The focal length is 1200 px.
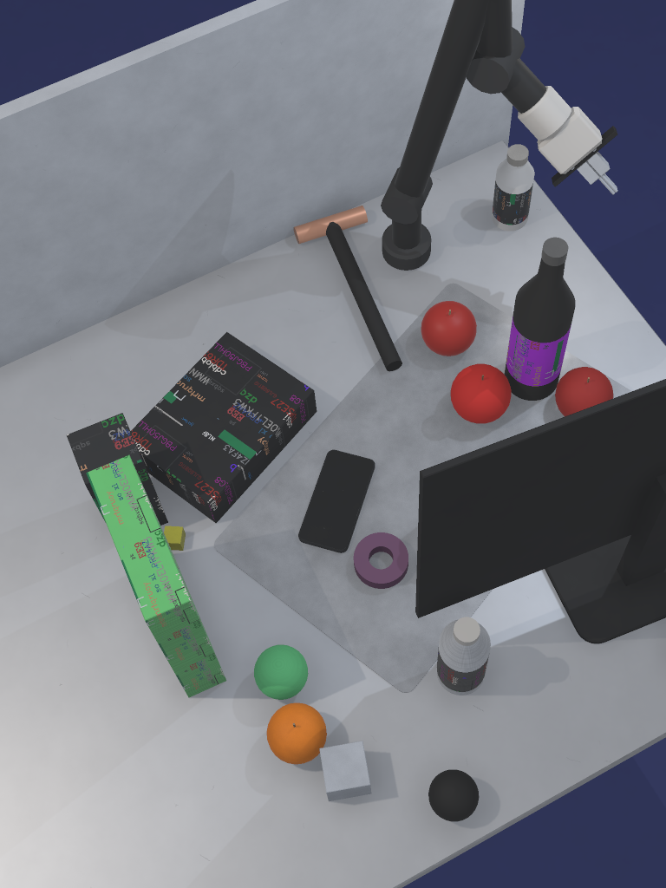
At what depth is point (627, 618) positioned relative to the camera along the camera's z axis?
1509mm

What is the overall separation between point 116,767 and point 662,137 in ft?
6.772

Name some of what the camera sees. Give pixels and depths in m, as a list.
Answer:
- box (155,576): 1.266 m
- hammer (353,275): 1.754 m

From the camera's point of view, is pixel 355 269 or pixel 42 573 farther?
pixel 355 269

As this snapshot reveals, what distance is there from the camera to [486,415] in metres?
1.610

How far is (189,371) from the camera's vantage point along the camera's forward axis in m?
1.652

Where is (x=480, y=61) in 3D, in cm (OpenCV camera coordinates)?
(17.4, -45.2, 141.3)

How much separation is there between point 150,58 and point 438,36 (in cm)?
42.8

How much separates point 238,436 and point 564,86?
1.735 metres

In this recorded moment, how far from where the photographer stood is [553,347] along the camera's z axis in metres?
1.552

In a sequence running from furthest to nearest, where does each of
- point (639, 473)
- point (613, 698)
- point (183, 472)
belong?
point (183, 472)
point (613, 698)
point (639, 473)

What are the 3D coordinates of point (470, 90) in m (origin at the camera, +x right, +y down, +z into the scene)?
(0.201, -0.517, 1.754)

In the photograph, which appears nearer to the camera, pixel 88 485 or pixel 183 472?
pixel 88 485

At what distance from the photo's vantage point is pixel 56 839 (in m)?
1.429

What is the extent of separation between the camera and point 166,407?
1627mm

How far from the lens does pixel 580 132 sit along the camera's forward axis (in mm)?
1461

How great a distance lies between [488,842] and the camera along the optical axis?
2.121 meters

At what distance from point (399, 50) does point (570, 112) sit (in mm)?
282
